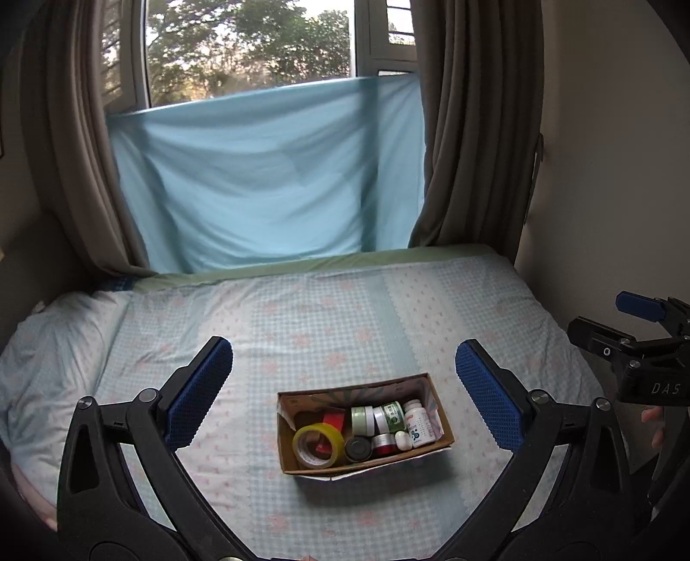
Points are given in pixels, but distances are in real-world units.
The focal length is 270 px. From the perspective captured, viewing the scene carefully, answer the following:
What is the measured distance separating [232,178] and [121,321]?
71.3cm

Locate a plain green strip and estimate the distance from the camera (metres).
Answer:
(311, 263), 0.944 metres

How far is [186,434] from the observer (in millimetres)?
69

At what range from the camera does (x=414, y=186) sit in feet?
3.534

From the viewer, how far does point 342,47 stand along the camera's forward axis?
738 mm

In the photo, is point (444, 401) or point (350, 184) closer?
point (444, 401)

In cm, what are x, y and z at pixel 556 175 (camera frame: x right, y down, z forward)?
(78.9, -33.2, 72.0)

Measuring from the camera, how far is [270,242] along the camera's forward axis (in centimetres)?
114.3

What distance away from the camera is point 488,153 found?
2.624 ft

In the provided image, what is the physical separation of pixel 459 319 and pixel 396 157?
2.178ft

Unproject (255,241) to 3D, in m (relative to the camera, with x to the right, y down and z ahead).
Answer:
(-0.399, -0.103, 1.128)

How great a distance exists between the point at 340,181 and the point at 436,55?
1.999 feet

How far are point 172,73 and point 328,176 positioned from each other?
2.636 feet

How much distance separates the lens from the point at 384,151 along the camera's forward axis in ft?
3.189

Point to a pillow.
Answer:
(51, 345)

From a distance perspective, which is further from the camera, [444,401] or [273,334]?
[273,334]

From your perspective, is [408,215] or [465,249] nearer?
[465,249]

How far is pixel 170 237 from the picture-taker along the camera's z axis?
1052mm

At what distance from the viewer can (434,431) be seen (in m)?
0.450
